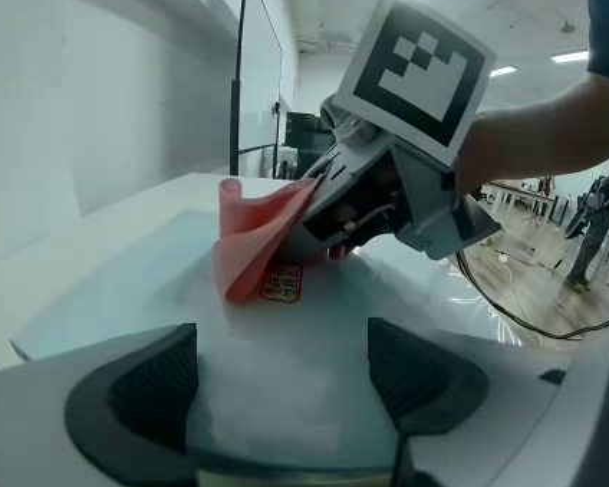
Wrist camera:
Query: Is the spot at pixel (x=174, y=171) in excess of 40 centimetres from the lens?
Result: yes
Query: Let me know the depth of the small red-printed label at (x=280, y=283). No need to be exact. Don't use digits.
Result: sixteen centimetres
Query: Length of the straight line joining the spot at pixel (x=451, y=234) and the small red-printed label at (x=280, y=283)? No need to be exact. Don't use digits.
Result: thirteen centimetres
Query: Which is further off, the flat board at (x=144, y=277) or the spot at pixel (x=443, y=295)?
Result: the spot at pixel (x=443, y=295)
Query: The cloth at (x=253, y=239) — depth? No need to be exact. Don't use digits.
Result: fourteen centimetres
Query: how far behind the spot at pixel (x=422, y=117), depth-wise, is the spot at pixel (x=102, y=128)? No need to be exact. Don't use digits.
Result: thirty-three centimetres
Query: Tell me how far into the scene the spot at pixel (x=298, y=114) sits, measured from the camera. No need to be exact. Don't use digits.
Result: two hundred thirty-six centimetres
